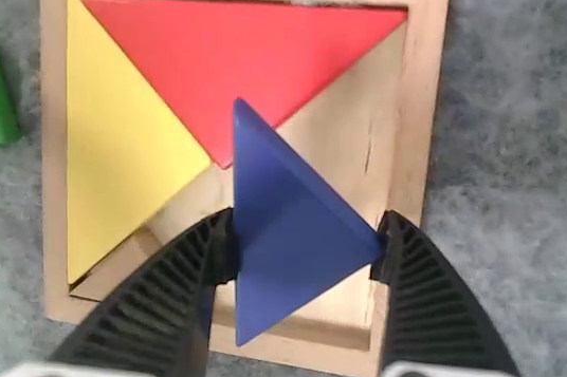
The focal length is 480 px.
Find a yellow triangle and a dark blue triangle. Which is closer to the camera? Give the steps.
Yellow triangle: pixel (133, 154), depth ≈ 15.7 cm
Dark blue triangle: pixel (303, 239), depth ≈ 11.7 cm
Depths: 11.7 < 15.7
Closer: dark blue triangle
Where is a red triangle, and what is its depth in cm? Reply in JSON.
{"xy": [206, 54], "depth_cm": 14.6}
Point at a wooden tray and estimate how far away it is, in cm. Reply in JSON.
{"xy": [373, 113], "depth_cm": 14.4}
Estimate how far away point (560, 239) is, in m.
0.140
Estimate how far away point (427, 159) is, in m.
0.142
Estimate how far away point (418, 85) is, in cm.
13.9
